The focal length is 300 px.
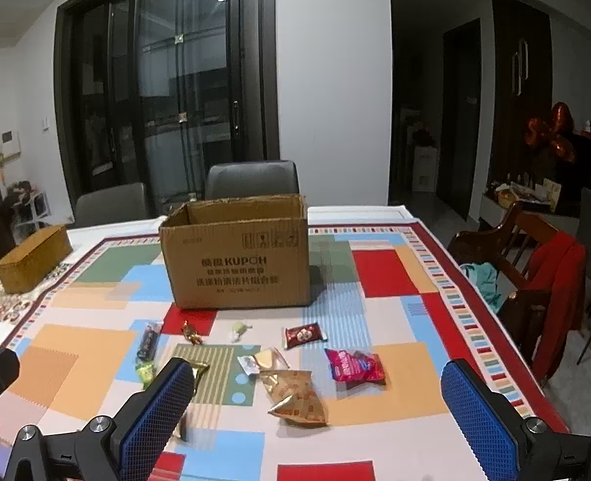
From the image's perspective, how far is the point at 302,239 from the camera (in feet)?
1.46

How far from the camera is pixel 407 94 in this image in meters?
3.62

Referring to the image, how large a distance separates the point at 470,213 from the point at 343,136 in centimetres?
189.1

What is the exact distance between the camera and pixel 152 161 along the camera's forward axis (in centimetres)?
177.5

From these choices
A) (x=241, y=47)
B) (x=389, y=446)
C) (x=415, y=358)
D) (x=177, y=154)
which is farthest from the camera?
(x=177, y=154)

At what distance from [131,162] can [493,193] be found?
9.211 feet

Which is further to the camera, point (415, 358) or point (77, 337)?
point (77, 337)

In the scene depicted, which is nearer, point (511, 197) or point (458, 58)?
point (511, 197)

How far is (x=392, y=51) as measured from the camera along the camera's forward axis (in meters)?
1.31

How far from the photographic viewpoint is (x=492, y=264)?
83.4 cm

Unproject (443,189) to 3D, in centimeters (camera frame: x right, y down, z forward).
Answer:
(178.0, -65.7, 335.9)

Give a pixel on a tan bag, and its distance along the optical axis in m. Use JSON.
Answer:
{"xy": [295, 396], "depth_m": 0.292}

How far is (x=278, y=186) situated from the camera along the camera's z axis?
117.2cm

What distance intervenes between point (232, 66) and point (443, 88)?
2.69 m

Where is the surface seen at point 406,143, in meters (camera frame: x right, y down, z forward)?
(1.389, -1.268, 3.554)

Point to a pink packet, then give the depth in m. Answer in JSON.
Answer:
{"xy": [356, 366], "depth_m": 0.335}

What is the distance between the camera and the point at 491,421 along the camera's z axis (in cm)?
6.0

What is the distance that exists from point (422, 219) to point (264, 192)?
2.11 m

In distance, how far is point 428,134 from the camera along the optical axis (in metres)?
3.43
